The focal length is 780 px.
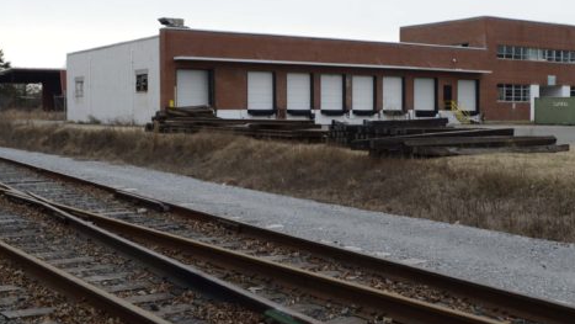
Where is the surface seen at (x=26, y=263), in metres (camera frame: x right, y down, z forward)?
(-2.83, 1.09, 8.54)

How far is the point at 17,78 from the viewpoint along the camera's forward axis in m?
70.4

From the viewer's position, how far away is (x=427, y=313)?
6396 millimetres

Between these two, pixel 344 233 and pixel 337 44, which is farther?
pixel 337 44

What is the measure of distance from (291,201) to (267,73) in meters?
32.9

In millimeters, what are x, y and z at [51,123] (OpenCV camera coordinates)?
(-12719, -2058, 42313)

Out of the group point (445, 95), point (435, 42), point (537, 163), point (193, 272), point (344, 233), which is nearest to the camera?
point (193, 272)

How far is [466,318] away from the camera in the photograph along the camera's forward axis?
6.06 m

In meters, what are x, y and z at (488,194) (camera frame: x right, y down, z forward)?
(3.63, 0.58, 13.92)

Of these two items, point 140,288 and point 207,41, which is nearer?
point 140,288

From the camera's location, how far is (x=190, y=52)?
148 ft

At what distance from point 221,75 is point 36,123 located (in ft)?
35.3

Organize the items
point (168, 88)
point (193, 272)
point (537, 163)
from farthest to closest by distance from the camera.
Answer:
point (168, 88)
point (537, 163)
point (193, 272)

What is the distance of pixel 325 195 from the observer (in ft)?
54.9

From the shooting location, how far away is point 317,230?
11.8 m

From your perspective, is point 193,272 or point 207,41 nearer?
point 193,272

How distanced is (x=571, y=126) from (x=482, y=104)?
7.18 metres

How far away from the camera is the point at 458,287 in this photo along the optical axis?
7.48m

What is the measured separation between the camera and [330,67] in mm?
49801

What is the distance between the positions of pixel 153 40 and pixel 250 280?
127 ft

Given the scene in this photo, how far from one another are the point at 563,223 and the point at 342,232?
3299mm

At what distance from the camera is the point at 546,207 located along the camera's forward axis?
12.7 meters

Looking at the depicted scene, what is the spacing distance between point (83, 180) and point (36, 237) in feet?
23.2
